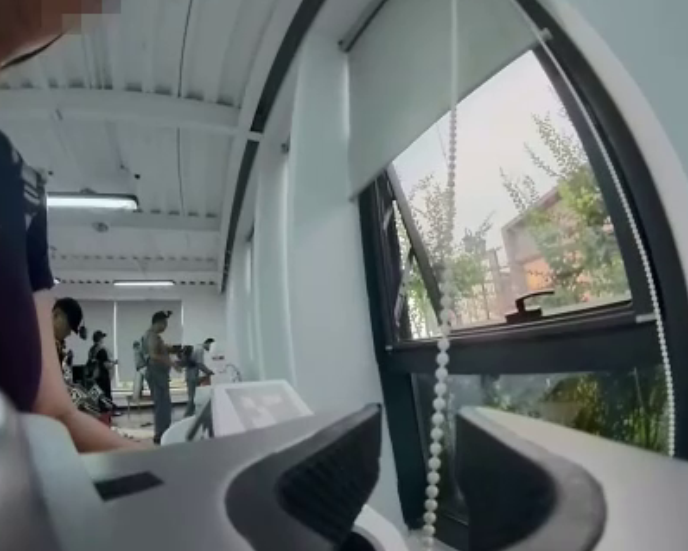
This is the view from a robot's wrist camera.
How far is the spot at pixel 287,270 from me, looking through this camera?
Answer: 78.2 cm
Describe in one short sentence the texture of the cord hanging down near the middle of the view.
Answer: It is bumpy, like a string of small round white beads.
What's the spatial distance between the spot at pixel 642,145 and the white roller blind at 417,61?
Answer: 66.3 cm
is the white roller blind at 417,61 behind the spot at pixel 623,116 depth-wise
Answer: yep
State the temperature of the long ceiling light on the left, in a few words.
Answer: Can't tell from a photo.
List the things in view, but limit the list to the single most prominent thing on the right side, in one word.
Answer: Window
